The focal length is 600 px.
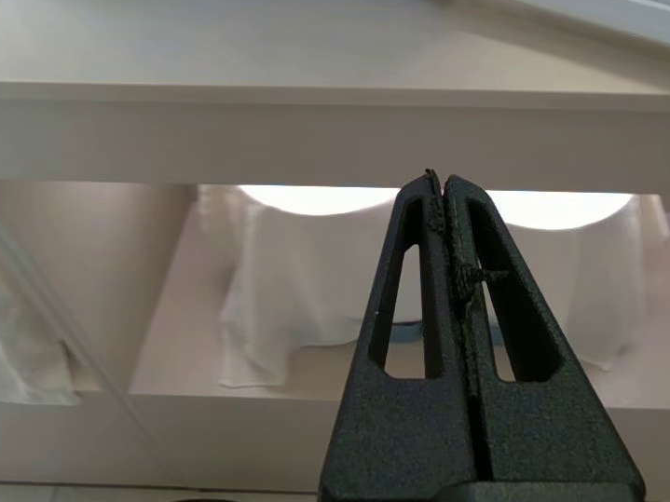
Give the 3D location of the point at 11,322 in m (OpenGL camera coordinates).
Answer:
(-0.400, -0.089, -0.803)

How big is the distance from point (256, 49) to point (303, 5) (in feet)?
0.212

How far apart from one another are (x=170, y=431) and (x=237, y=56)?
25.82 inches

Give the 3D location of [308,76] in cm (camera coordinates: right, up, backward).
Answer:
(-1.6, 11.6, -40.4)

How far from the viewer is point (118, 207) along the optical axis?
2.558ft

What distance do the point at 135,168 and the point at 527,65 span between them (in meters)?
0.300

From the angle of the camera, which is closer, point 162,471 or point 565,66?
point 565,66

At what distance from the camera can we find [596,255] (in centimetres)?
65.4

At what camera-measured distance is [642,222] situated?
703mm

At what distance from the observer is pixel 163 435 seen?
933 mm

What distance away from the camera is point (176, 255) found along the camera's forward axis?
95.5 centimetres

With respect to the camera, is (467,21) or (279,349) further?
(279,349)

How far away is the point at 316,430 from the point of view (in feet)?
2.889

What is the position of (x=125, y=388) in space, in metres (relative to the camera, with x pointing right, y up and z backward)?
(-0.269, -0.178, -0.825)

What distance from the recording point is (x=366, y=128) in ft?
1.380

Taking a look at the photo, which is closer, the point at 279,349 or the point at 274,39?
the point at 274,39

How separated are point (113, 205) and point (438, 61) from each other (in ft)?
1.623

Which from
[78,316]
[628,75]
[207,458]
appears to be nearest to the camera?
[628,75]

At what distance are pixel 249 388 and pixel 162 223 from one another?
0.276 m

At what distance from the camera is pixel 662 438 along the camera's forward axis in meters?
0.820

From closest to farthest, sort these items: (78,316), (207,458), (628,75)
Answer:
(628,75), (78,316), (207,458)

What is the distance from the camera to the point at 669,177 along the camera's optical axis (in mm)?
433

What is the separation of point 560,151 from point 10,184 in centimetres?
47.3
